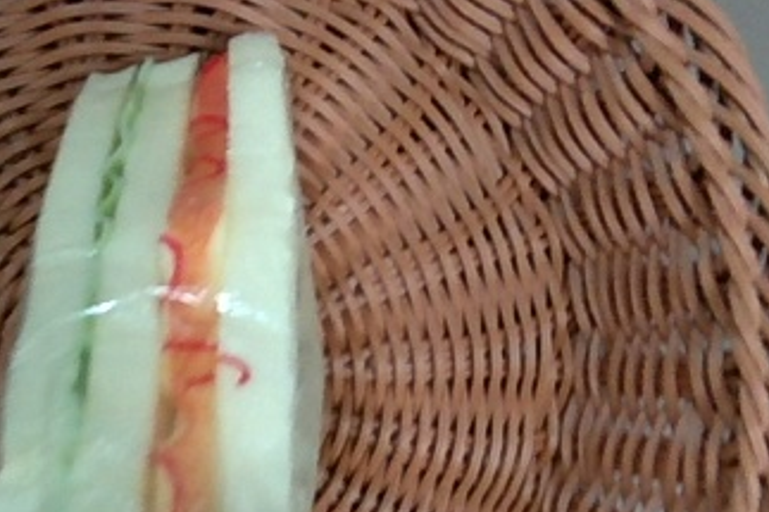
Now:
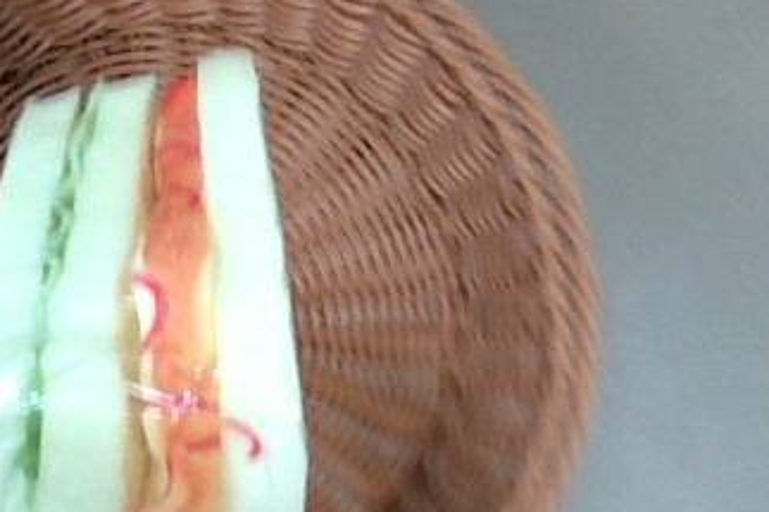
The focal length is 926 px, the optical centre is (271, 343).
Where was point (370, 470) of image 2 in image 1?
out of view
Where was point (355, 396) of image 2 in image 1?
[407, 478]
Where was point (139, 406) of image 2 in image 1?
moved
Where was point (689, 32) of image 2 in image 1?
out of view
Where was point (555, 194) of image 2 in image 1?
[757, 187]
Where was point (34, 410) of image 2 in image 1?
moved
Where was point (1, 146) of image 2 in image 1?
out of view
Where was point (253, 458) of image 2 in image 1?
moved
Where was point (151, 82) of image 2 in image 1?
moved
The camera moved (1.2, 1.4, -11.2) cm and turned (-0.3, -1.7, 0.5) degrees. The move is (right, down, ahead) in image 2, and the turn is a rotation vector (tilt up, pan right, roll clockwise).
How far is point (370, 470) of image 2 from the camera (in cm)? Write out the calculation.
Same point in image 1: out of view, so can't triangulate
Estimated depth ≈ 36.1 cm
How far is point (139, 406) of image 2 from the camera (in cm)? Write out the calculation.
Same point in image 1: it moved, so can't triangulate
Estimated depth ≈ 12.1 cm
